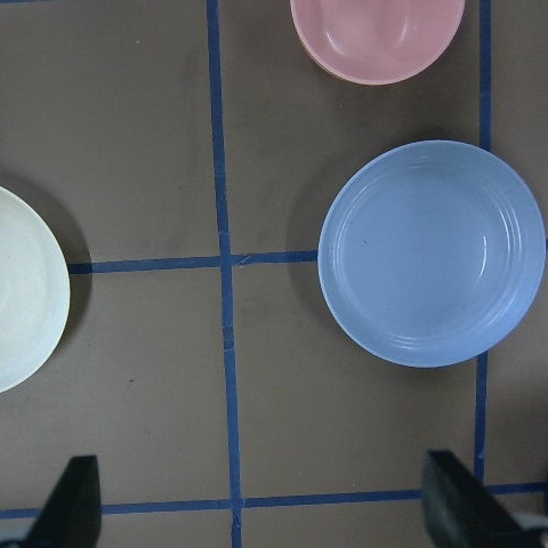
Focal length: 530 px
Looking at the blue plate, how wide is it in centimeters? Reply in plain English.
=> Best guess: 20.2cm.
